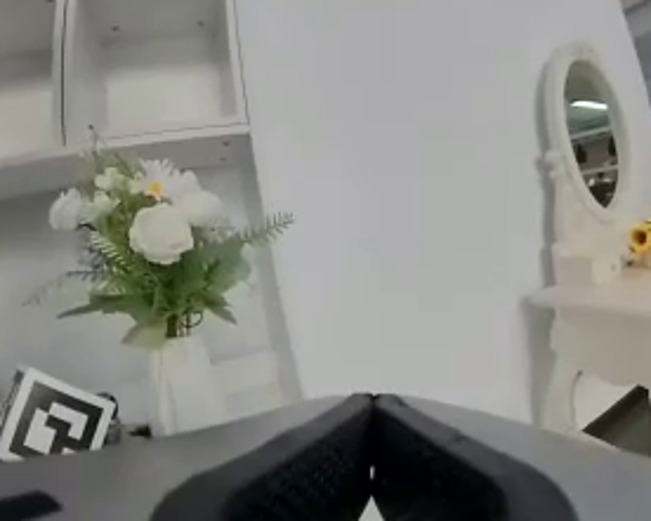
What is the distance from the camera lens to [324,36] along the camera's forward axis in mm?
803

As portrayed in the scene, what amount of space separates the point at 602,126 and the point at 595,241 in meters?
0.569

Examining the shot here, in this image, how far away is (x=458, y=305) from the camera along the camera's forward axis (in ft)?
3.190

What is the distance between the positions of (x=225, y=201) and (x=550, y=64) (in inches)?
46.50

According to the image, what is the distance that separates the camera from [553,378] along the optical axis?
1007mm

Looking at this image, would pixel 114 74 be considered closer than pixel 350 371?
Yes

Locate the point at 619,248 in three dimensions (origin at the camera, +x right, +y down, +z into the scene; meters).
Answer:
(1.027, -0.024, 1.001)

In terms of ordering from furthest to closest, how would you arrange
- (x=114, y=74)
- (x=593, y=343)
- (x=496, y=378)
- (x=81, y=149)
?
(x=496, y=378)
(x=593, y=343)
(x=114, y=74)
(x=81, y=149)

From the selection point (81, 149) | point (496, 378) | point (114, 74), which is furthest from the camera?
point (496, 378)

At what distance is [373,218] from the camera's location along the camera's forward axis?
87.8 centimetres

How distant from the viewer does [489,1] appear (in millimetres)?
957

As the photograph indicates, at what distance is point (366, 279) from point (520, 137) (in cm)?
70.9

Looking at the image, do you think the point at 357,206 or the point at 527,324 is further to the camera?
the point at 527,324

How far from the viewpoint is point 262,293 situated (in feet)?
2.631

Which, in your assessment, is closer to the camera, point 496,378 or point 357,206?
point 357,206

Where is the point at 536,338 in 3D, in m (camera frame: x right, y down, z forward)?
(0.712, 0.280, 1.079)

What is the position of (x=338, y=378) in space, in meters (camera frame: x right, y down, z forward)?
(0.028, 0.294, 0.872)

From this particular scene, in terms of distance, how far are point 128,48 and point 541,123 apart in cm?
125.6

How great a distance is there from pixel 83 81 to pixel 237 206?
0.400 metres

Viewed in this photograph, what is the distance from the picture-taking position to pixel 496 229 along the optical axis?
99.8cm

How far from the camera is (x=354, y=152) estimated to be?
0.853m

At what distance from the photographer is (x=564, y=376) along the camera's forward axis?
3.162ft

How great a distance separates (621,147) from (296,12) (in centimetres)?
138.4
